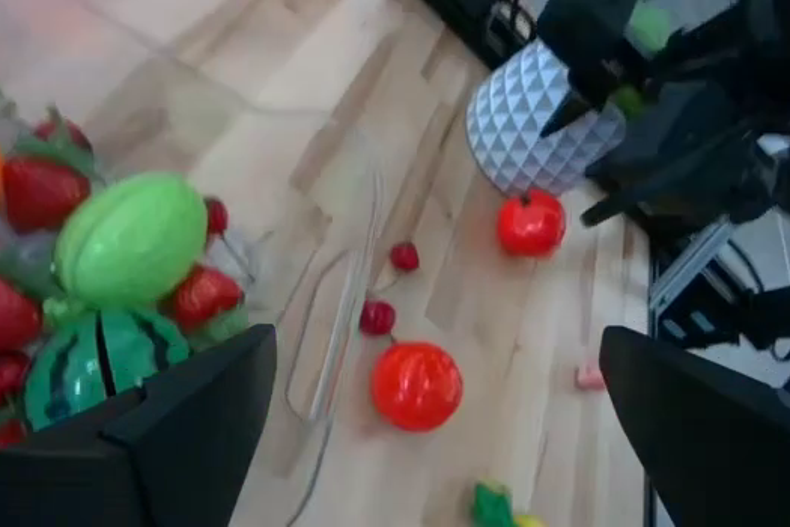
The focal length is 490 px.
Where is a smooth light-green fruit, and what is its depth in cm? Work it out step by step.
Pixel: (134, 237)
Opposite edges: (74, 300), (190, 184)
Size in the image = sqrt((190 - 74)**2 + (300 - 184)**2) = 164 px
Physical size ~ 6.9 cm
Depth = focal length * physical size / size in the image = 490 * 6.9 / 164 = 20.6 cm
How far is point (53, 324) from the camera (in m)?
0.19
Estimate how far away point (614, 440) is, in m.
0.43
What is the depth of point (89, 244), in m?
0.19
